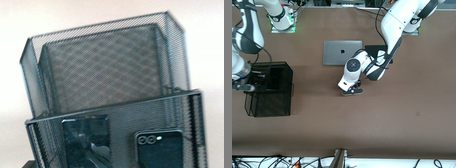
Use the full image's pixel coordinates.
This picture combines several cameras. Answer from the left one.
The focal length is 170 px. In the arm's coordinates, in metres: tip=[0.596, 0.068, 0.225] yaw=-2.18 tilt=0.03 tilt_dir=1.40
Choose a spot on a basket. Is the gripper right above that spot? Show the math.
Basket: at (110, 108)
Going straight down, the gripper lands at: (93, 134)
Offset right in the image ≈ 0.026 m
Offset up in the image ≈ 0.044 m
Image right, in the arm's axes = (cos(yaw), sin(yaw)) = (cos(-2.18), sin(-2.18)) = (-0.572, -0.820)
Image up, in the arm's axes = (-sin(yaw), cos(yaw)) = (0.820, -0.572)
Move = offset right × image right + offset up × image up = 0.026 × (-0.572, -0.820) + 0.044 × (0.820, -0.572) = (0.021, -0.046) m
New position = tip + move = (0.596, 0.068) + (0.021, -0.046) = (0.617, 0.022) m
Length of the move = √(0.021² + (-0.046)²) = 0.051 m
Lined up (within 0.02 m)? 0.051 ≥ 0.02, so no
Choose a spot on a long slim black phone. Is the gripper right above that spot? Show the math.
Long slim black phone: at (87, 147)
Going straight down, the gripper lands at: (93, 134)
Offset right in the image ≈ -0.010 m
Offset up in the image ≈ -0.021 m
Image right, in the arm's axes = (cos(yaw), sin(yaw)) = (cos(-2.18), sin(-2.18)) = (-0.572, -0.820)
Image up, in the arm's axes = (-sin(yaw), cos(yaw)) = (0.820, -0.572)
Move = offset right × image right + offset up × image up = -0.010 × (-0.572, -0.820) + (-0.021) × (0.820, -0.572) = (-0.011, 0.020) m
New position = tip + move = (0.596, 0.068) + (-0.011, 0.020) = (0.585, 0.088) m
Length of the move = √((-0.011)² + 0.020²) = 0.023 m
Lined up (within 0.02 m)? 0.023 ≥ 0.02, so no
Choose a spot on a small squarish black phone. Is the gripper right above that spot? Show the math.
Small squarish black phone: at (159, 153)
Going straight down, the gripper lands at: (93, 134)
Offset right in the image ≈ 0.100 m
Offset up in the image ≈ -0.026 m
Image right, in the arm's axes = (cos(yaw), sin(yaw)) = (cos(-2.18), sin(-2.18)) = (-0.572, -0.820)
Image up, in the arm's axes = (-sin(yaw), cos(yaw)) = (0.820, -0.572)
Move = offset right × image right + offset up × image up = 0.100 × (-0.572, -0.820) + (-0.026) × (0.820, -0.572) = (-0.079, -0.067) m
New position = tip + move = (0.596, 0.068) + (-0.079, -0.067) = (0.517, 0.001) m
Length of the move = √((-0.079)² + (-0.067)²) = 0.104 m
Lined up (within 0.02 m)? 0.104 ≥ 0.02, so no
